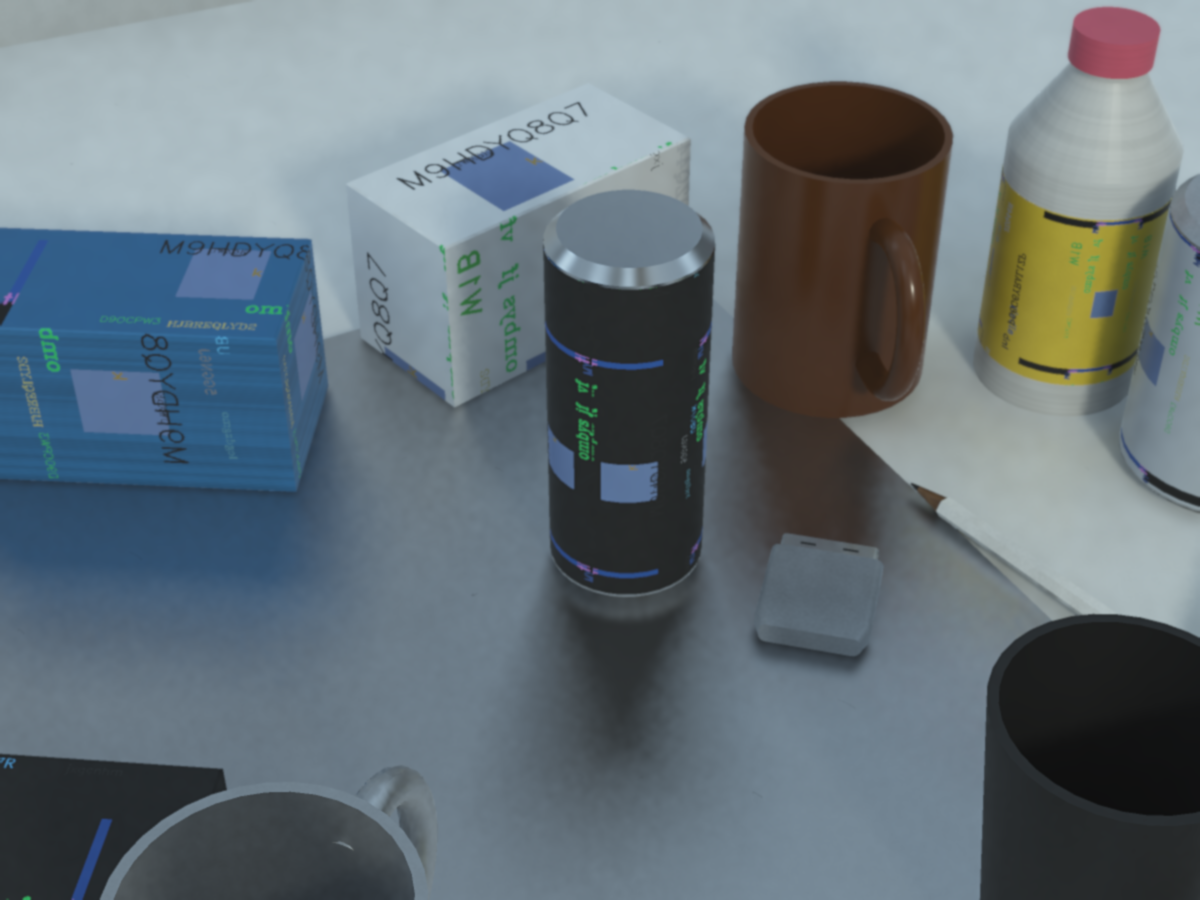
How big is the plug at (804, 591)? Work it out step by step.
Physical size ~ 3.8 cm
Edges: (762, 584), (876, 604)
Size in the image = sqrt((876 - 762)**2 + (604 - 584)**2) = 116 px
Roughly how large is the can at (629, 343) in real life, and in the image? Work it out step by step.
Physical size ~ 13.8 cm
Edges: (629, 190), (629, 596)
Size in the image = 596 - 190 = 406 px
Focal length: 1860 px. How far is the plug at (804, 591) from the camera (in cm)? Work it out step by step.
Distance = focal length * physical size / size in the image = 1860 * 3.8 / 116 = 60.9 cm
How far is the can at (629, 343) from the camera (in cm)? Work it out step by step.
Distance = focal length * physical size / size in the image = 1860 * 13.8 / 406 = 63.2 cm
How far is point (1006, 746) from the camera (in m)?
0.449
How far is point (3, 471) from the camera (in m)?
0.684
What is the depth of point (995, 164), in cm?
87.1
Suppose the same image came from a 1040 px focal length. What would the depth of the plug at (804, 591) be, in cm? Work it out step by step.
Distance = focal length * physical size / size in the image = 1040 * 3.8 / 116 = 34.1 cm
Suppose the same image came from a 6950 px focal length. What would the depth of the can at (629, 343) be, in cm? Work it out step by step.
Distance = focal length * physical size / size in the image = 6950 * 13.8 / 406 = 236.2 cm
